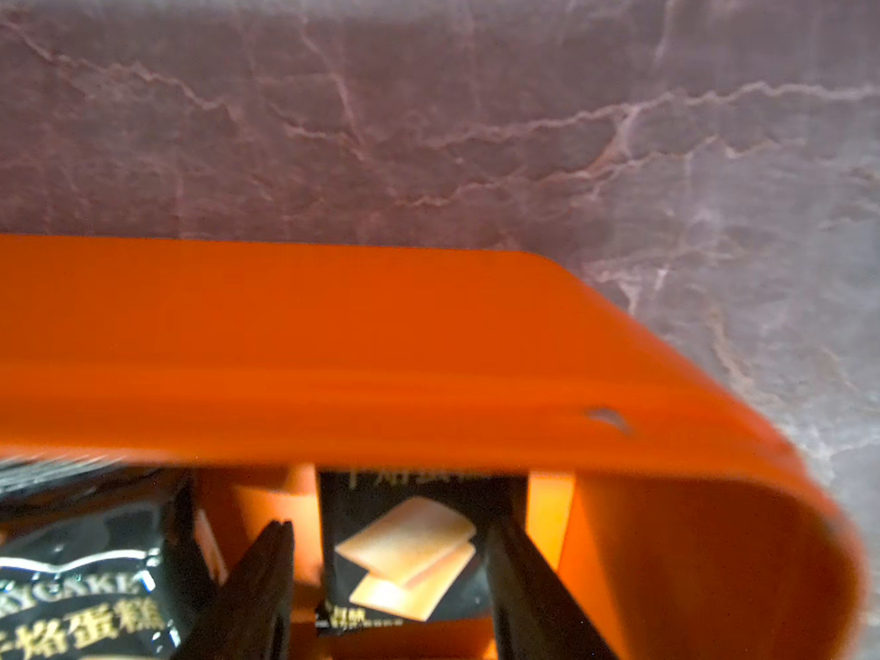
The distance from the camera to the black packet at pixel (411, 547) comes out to 3.8 inches.
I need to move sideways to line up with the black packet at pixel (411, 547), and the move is 0.2 inches to the right.
